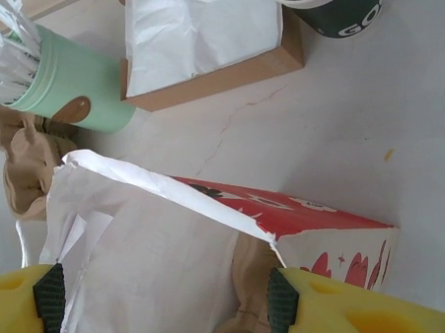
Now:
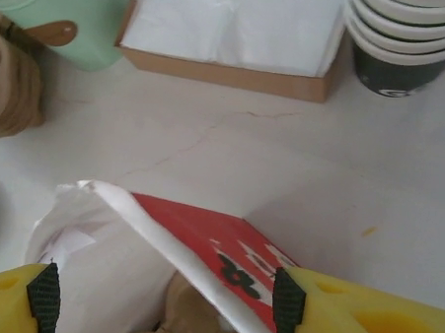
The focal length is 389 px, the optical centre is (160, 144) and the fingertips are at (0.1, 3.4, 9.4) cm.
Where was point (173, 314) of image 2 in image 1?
[244, 294]
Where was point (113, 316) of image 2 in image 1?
[188, 309]
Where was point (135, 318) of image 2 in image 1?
[215, 310]
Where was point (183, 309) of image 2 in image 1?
[251, 286]
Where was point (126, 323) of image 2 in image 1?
[208, 317]
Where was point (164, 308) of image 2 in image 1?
[235, 292]
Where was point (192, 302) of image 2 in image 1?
[257, 277]
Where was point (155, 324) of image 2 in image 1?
[235, 311]
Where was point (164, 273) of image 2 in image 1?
[222, 258]
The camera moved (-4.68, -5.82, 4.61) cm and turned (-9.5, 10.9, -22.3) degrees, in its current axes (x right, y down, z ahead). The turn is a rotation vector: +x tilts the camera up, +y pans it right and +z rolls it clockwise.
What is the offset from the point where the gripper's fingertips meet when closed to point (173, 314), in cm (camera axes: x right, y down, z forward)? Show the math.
Same point in image 1: (244, 294)
Lens distortion: small
Corrected for the turn = (244, 294) rotated by (9.5, -10.9, 22.3) degrees = (121, 229)
Disparity in y = 229 - 314 = -85 px
Pixels from centre = 229 - 144 = 85 px
Depth = (focal length * move down - pixels from centre * move ahead) / disparity = (389 * (-5.82) - 85 * 4.61) / (-85) = (-2263.98 - 391.85) / (-85) = -2655.83 / (-85) = 31.2 cm
Right of the camera = (x - centre x) * depth / focal length = (173 - 160) * 31.2 / 389 = 1.0 cm
Down from the camera = (y - centre y) * depth / focal length = (314 - 144) * 31.2 / 389 = 13.6 cm
Offset = (right, down, depth) - fingertips = (1.0, 13.6, 31.2) - (0.1, 3.4, 9.4) = (0.9, 10.2, 21.8) cm
Between the fingers? no
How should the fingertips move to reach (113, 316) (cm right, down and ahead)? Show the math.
Same point in image 1: (188, 309)
Lens distortion: small
Corrected for the turn = (188, 309) rotated by (9.5, -10.9, 22.3) degrees = (65, 225)
Disparity in y = 225 - 316 = -91 px
Pixels from centre = 225 - 144 = 81 px
Depth = (focal length * move down - pixels from centre * move ahead) / disparity = (389 * (-5.82) - 81 * 4.61) / (-91) = (-2263.98 - 373.41) / (-91) = -2637.39 / (-91) = 29.0 cm
Right of the camera = (x - centre x) * depth / focal length = (113 - 160) * 29.0 / 389 = -3.5 cm
Down from the camera = (y - centre y) * depth / focal length = (316 - 144) * 29.0 / 389 = 12.8 cm
Offset = (right, down, depth) - fingertips = (-3.5, 12.8, 29.0) - (0.1, 3.4, 9.4) = (-3.6, 9.4, 19.6) cm
Between the fingers? no
